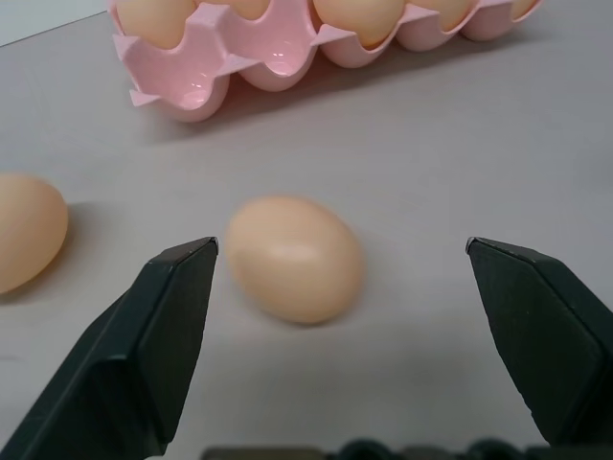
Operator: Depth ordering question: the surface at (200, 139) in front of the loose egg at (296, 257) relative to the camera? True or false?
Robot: false
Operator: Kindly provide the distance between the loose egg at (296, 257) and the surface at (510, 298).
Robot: roughly 6.0 cm
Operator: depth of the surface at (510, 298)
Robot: roughly 8.3 cm
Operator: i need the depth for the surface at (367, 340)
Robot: roughly 12.7 cm
